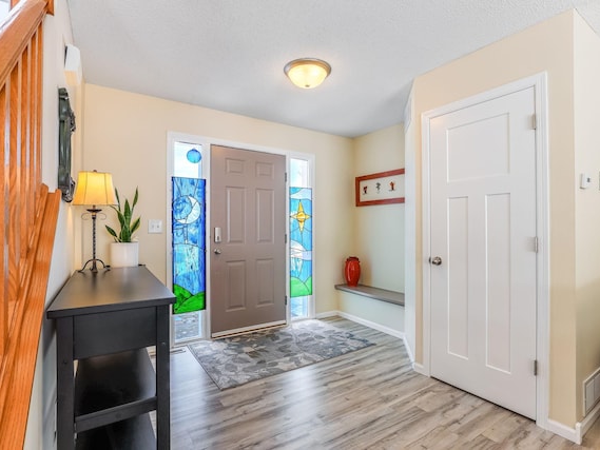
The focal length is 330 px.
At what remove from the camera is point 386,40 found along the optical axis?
212 cm

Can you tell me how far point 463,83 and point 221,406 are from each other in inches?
107

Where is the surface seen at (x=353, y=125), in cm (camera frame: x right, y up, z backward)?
(63, 116, -389)

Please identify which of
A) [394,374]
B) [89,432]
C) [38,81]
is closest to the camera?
[38,81]

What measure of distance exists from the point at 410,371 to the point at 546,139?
190 centimetres

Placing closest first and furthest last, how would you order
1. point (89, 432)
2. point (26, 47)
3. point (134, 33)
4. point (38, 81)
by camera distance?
point (26, 47) < point (38, 81) < point (89, 432) < point (134, 33)

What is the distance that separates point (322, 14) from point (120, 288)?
181cm

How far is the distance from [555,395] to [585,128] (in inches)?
60.4

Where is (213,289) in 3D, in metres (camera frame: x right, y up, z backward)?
(-0.88, -0.66, -3.37)

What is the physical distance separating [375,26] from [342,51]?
1.03ft

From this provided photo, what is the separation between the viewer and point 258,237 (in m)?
3.68

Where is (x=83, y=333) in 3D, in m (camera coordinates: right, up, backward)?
(-0.82, -0.41, -1.26)

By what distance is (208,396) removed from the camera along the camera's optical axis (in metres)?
2.25

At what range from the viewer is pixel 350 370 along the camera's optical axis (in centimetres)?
267

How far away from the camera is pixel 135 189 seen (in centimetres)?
298

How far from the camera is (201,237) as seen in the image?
334 centimetres

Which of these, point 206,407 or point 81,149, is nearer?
point 206,407

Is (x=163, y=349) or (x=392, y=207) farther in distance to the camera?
(x=392, y=207)

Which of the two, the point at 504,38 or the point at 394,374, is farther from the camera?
the point at 394,374

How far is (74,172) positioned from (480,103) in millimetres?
2878

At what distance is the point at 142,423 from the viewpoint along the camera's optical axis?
5.66 feet

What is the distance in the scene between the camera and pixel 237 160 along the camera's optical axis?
3.53 meters

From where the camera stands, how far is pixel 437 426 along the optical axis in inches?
76.2
